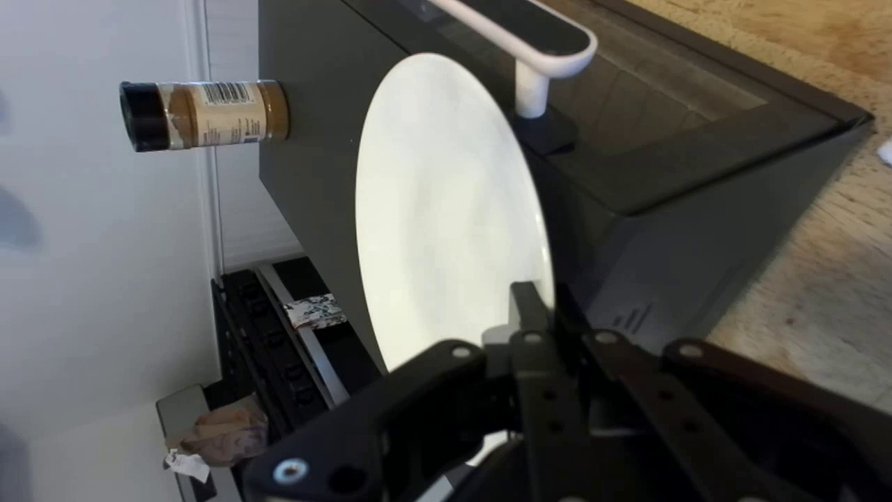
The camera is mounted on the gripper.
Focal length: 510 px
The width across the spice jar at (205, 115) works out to 0.044 m.
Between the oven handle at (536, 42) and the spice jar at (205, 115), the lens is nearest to the oven handle.
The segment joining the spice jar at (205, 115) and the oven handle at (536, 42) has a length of 0.258 m.
